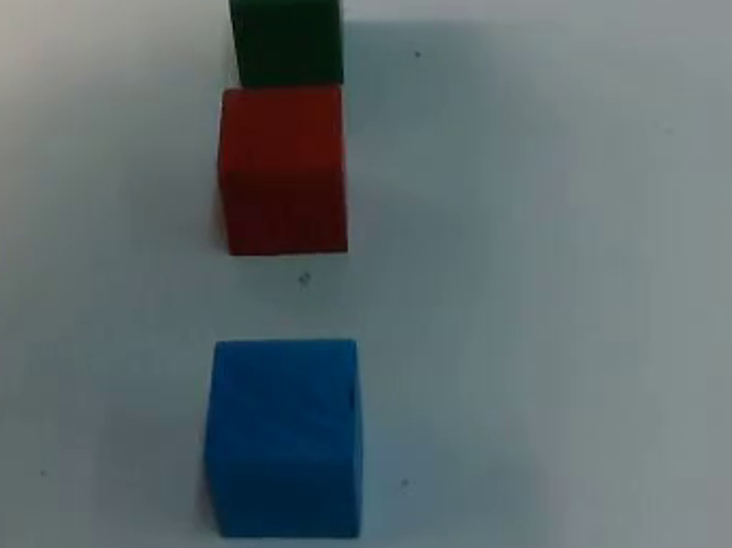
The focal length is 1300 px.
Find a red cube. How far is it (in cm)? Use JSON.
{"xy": [284, 192], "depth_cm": 51.4}
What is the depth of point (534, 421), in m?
0.48
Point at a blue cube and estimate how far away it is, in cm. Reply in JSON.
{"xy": [284, 421], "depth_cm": 42.2}
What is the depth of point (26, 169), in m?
0.59
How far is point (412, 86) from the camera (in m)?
0.61
